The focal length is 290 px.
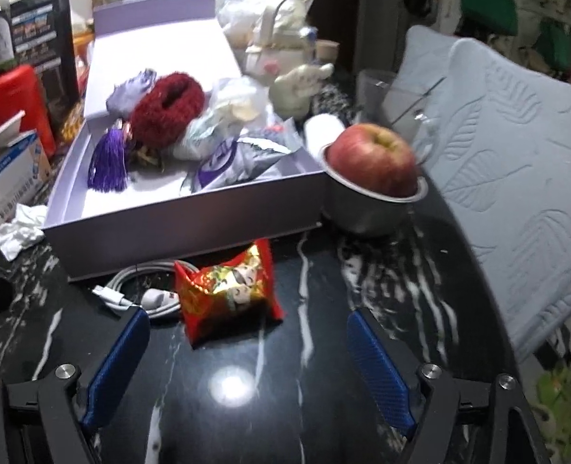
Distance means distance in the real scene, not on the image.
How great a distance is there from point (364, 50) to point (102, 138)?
3719 millimetres

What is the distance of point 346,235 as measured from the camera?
0.258m

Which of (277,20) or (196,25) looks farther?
(196,25)

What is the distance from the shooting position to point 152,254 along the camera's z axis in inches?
8.18

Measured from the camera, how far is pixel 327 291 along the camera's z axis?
21.3 centimetres

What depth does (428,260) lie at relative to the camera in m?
0.245

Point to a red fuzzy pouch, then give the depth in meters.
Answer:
[165, 107], 0.267 meters

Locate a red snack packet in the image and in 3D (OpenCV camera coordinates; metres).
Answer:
(228, 289), at (-0.033, 0.034, 0.168)

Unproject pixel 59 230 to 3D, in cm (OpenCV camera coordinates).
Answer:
(-15.5, -0.1, 15.9)

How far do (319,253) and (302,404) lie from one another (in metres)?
0.122

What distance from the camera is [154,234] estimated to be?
0.197m

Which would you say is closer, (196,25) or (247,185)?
(247,185)

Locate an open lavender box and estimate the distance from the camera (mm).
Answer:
(182, 222), 200 mm

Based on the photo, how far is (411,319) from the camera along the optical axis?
200mm

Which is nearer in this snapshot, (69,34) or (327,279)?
(327,279)

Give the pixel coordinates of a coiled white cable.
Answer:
(140, 291)

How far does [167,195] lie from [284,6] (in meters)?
0.293

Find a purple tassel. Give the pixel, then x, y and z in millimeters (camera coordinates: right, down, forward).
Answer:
[109,162], at (-187, -76, 269)

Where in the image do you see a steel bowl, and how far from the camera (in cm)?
(363, 212), 22.4 cm

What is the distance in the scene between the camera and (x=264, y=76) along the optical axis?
352 millimetres

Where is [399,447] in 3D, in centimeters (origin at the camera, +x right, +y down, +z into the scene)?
(7.3, 12.8, 13.2)

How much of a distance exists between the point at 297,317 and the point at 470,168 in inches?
15.13

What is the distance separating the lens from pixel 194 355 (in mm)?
167
